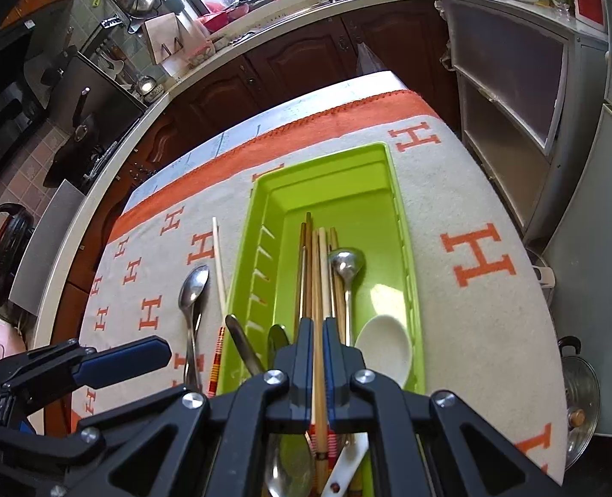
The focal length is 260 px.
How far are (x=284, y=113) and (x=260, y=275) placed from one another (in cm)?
31.7

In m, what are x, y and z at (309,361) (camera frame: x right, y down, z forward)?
(0.001, 0.041, 0.088)

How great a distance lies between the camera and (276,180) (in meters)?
0.227

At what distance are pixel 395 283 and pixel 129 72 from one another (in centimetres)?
138.9

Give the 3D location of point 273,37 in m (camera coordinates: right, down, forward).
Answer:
(-0.122, -0.737, 0.687)

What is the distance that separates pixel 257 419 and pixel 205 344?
18.1cm

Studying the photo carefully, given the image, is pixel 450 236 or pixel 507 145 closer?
pixel 450 236

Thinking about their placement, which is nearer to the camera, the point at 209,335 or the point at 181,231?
the point at 209,335

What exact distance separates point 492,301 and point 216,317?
0.227m

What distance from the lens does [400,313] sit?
0.525ft

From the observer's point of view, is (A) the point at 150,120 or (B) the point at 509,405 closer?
(B) the point at 509,405

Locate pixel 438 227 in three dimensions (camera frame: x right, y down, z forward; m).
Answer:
(0.101, -0.016, 0.181)

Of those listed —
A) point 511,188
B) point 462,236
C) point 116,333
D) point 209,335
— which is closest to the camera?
point 462,236

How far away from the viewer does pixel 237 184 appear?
0.326m

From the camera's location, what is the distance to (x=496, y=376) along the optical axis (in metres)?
0.111

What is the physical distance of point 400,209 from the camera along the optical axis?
149 mm

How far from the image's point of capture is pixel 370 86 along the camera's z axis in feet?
1.133

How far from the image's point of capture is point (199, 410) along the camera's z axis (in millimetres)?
61

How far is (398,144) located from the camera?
245 millimetres

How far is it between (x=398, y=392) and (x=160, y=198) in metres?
0.490

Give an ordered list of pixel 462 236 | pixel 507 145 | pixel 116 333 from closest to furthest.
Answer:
pixel 462 236
pixel 116 333
pixel 507 145

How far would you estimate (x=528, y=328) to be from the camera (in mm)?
115

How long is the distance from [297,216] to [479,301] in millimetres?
172
